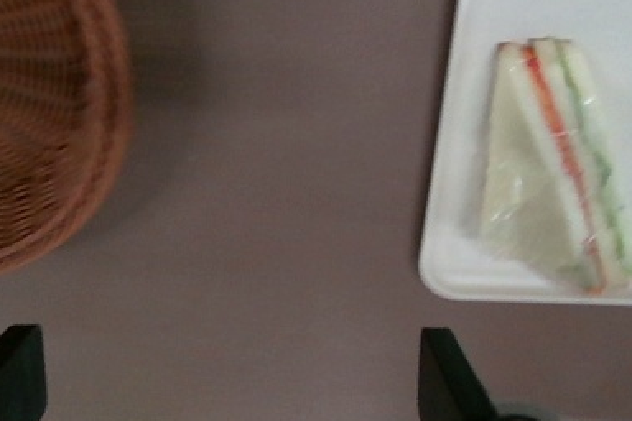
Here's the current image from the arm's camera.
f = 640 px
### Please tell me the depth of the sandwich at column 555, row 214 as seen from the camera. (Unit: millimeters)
Around 365 millimeters.

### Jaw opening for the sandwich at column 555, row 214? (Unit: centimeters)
About 8.2 centimeters.

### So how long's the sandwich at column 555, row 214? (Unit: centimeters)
It measures roughly 14.6 centimeters.

